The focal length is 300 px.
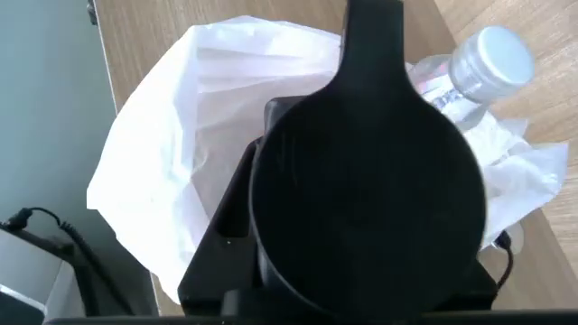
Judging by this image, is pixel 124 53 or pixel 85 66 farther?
pixel 85 66

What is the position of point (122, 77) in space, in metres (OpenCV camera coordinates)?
(-0.154, -0.079, 0.271)

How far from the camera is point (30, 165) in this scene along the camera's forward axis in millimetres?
793

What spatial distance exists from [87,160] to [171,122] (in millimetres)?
822

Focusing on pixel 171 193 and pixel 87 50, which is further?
pixel 87 50

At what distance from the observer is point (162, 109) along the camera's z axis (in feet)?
0.570

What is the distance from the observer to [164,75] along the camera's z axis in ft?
0.581

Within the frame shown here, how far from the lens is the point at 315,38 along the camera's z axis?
20.9cm

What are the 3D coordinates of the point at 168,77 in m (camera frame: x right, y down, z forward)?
(-0.072, -0.051, 0.177)

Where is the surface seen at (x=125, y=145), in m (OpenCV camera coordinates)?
(-0.100, -0.010, 0.180)

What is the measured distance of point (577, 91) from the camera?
0.292 metres

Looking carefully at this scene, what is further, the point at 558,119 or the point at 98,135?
the point at 98,135

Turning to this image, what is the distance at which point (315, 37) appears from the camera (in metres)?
0.209

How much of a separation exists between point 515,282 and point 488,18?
0.300 meters

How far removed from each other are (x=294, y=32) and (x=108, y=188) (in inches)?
6.23

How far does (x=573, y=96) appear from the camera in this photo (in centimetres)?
29.6

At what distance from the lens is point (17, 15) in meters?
0.899

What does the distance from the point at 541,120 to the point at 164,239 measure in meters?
0.398

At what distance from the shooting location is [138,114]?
18.2cm

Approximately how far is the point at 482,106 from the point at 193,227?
0.176 m

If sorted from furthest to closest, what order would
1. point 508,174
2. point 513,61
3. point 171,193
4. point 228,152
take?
point 228,152 > point 508,174 > point 171,193 > point 513,61

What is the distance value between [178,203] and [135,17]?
22.2 cm

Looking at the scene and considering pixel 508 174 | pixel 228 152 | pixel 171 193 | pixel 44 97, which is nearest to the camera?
pixel 171 193
